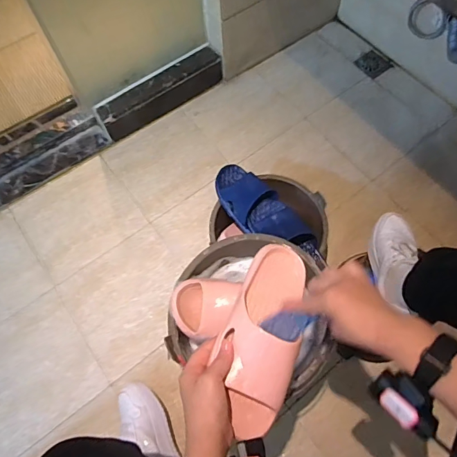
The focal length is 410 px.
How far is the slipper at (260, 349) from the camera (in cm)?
56.5
